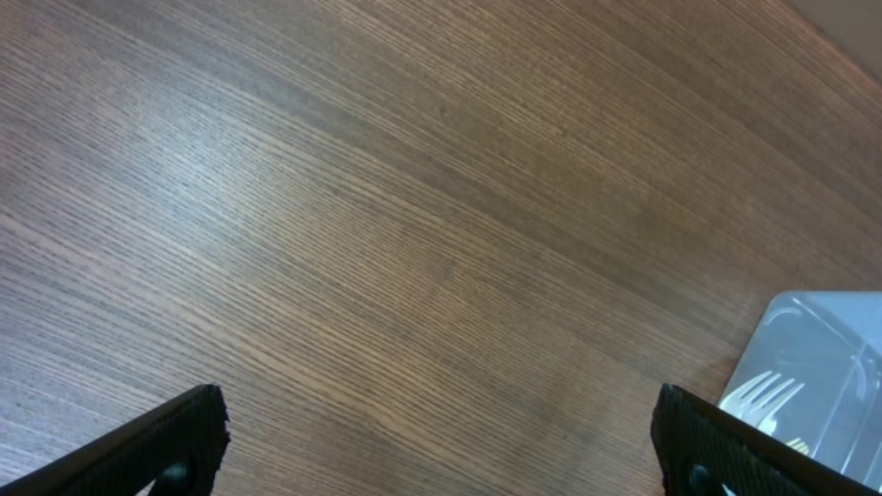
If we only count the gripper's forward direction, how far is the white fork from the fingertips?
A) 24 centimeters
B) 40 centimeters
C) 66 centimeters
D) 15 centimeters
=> D
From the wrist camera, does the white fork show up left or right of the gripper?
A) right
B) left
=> A
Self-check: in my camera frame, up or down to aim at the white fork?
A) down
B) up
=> A
